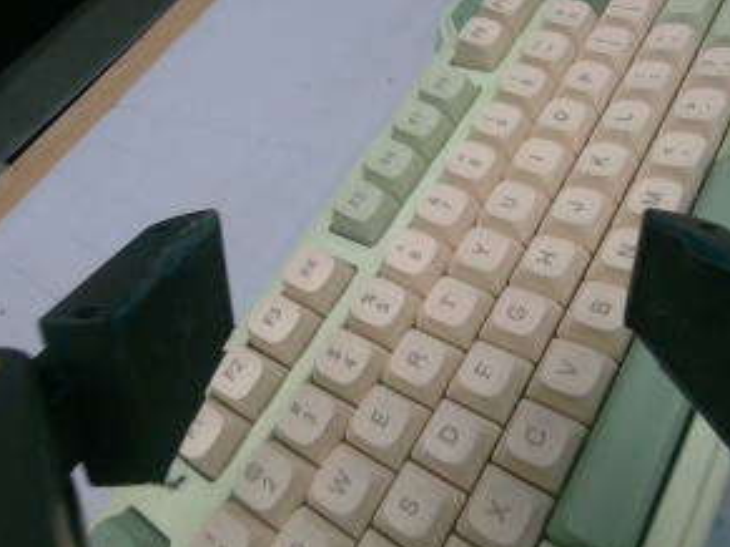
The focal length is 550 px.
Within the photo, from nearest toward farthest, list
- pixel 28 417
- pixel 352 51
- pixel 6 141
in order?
pixel 28 417
pixel 352 51
pixel 6 141

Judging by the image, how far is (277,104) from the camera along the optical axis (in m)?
0.302

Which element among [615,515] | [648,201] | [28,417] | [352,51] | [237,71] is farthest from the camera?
[237,71]

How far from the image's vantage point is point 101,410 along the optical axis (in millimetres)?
75

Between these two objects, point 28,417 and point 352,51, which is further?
point 352,51

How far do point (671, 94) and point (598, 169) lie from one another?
0.132 feet

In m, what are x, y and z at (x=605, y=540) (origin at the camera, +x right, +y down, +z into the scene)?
(0.051, 0.057, 0.111)

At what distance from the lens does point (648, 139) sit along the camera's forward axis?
16.3 centimetres

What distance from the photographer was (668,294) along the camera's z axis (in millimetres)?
89

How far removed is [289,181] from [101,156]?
0.152 m

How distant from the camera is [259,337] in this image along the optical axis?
16.4cm

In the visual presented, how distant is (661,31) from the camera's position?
18.0 centimetres

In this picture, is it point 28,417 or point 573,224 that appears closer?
point 28,417

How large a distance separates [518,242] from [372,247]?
4.7cm

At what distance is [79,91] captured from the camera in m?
1.545

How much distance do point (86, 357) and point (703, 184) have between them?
6.33 inches

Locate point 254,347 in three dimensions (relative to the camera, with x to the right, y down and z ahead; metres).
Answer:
(-0.033, 0.023, 0.169)

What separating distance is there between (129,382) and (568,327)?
0.106m

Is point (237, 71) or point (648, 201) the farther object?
point (237, 71)

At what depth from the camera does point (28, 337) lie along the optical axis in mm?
274

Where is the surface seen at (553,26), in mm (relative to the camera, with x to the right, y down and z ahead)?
(70, -91, 197)

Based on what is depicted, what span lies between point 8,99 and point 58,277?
142.6 centimetres

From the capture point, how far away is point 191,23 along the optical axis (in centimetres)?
40.1
